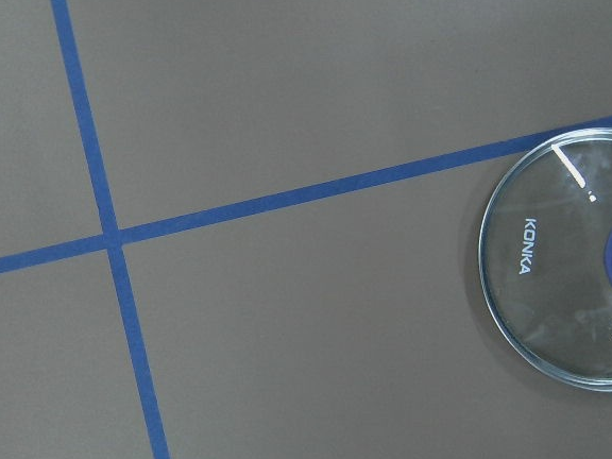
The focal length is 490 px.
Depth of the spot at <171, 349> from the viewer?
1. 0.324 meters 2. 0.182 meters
1
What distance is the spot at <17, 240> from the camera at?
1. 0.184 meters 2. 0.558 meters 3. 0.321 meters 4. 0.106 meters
3
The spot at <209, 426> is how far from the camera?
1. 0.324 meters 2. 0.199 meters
1
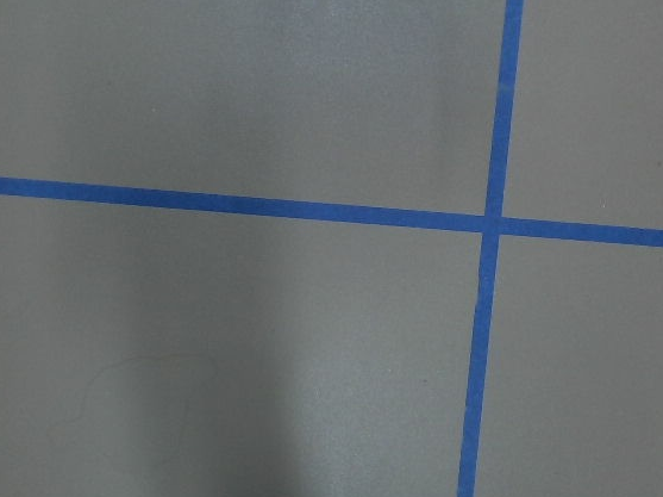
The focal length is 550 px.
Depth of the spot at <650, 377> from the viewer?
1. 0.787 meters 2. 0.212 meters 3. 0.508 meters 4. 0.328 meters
4
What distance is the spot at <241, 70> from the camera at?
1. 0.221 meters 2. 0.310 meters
2
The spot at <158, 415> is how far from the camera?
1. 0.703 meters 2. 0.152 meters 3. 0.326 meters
3
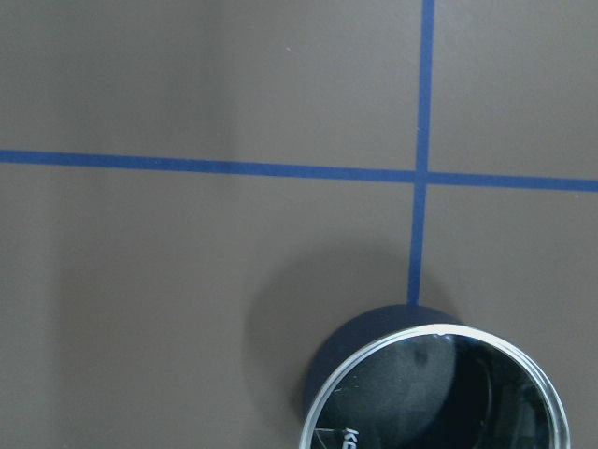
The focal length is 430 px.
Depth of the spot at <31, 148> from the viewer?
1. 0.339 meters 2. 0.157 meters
1
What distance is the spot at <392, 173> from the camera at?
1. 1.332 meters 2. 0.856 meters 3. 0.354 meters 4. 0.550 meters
3
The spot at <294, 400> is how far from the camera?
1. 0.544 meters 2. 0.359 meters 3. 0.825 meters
2
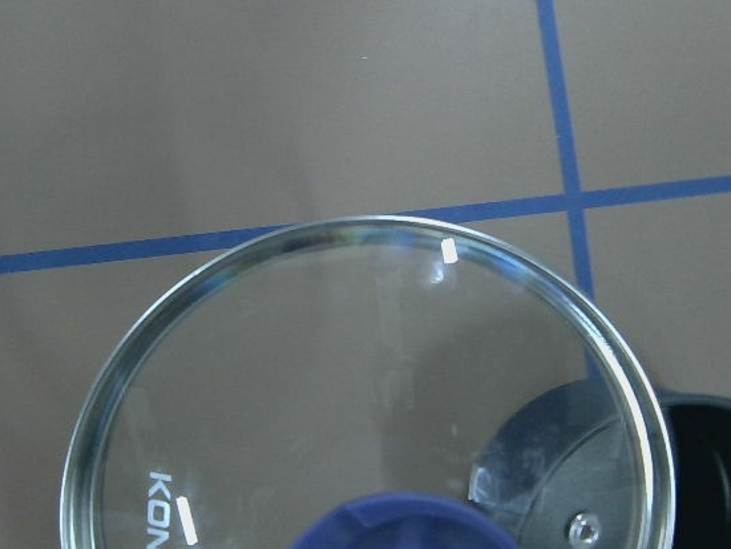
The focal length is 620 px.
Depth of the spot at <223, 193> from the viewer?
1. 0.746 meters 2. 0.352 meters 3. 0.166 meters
2
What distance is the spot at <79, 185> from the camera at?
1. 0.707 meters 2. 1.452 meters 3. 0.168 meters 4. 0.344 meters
4
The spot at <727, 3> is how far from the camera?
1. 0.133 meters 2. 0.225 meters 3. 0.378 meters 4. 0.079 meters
3
